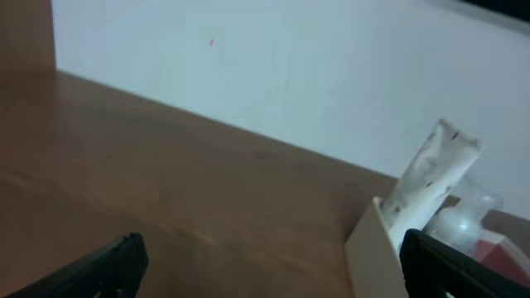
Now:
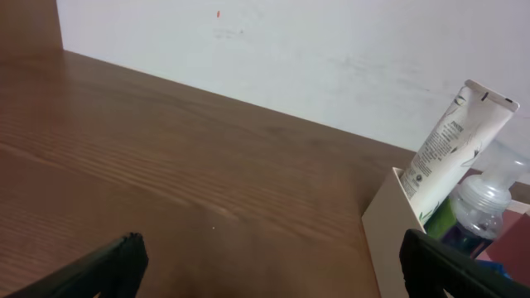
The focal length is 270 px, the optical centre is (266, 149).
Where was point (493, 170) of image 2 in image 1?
[465, 205]
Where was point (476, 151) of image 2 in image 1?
[449, 187]
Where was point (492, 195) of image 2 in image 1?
[464, 228]
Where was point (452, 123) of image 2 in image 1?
[427, 159]
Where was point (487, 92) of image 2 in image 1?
[458, 132]
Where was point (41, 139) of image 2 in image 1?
[28, 161]
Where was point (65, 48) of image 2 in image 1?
[58, 66]
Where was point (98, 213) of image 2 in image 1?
[82, 238]
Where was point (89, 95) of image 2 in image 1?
[80, 116]
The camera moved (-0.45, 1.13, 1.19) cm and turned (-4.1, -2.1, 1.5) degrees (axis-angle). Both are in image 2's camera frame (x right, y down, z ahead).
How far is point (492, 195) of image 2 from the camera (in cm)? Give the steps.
Match in image 1: (464, 228)
Lens distortion: small
With the camera's turn undone = (464, 228) rotated by (4.1, 2.1, -1.5) degrees = (478, 204)
Parallax in x = 478 - 492 = -14 px
Pixels from centre = 478 - 266 = 212 px
Depth = (focal length * move right - pixels from centre * move ahead) / parallax = (270 * (-0.45) - 212 * 1.19) / (-14) = (-121.5 - 252.28) / (-14) = -373.78 / (-14) = 26.7 cm
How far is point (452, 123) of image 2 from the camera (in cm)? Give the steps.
Match in image 1: (427, 159)
Lens distortion: small
With the camera's turn undone = (427, 159) rotated by (4.1, 2.1, -1.5) degrees = (441, 135)
Parallax in y = 135 - 123 = 12 px
Pixels from centre = 135 - 149 = -14 px
Depth = (focal length * move down - pixels from centre * move ahead) / parallax = (270 * 1.13 - (-14) * 1.19) / 12 = (305.1 - (-16.66)) / 12 = 321.76 / 12 = 26.8 cm
